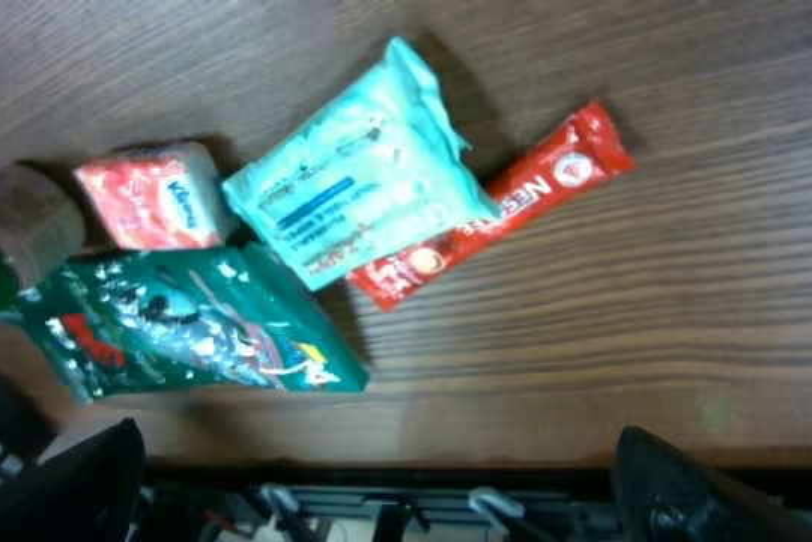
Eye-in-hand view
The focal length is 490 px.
How far does the TCP still need to travel forward to reach the level of the pale green crinkled plastic packet at pixel column 363, row 185 in centimeters? No need to be exact. Say it as you would aloud.
fifteen centimetres
